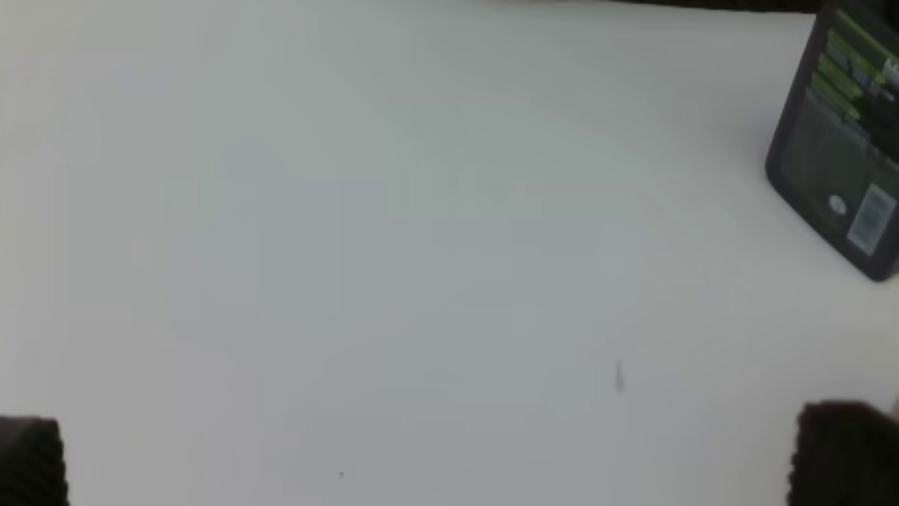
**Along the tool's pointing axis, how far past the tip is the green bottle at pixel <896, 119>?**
10 inches

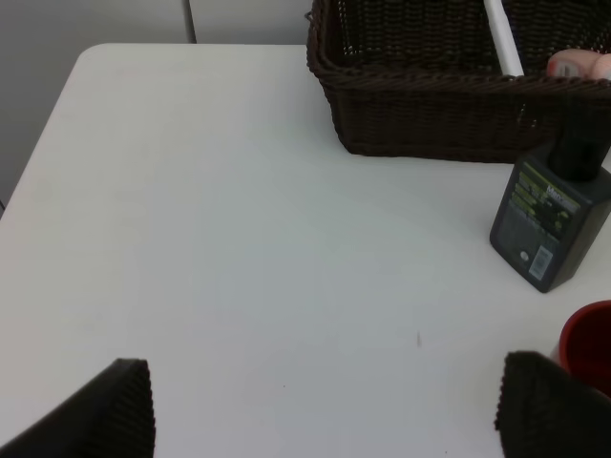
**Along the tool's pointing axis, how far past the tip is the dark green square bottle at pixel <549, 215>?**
11 inches

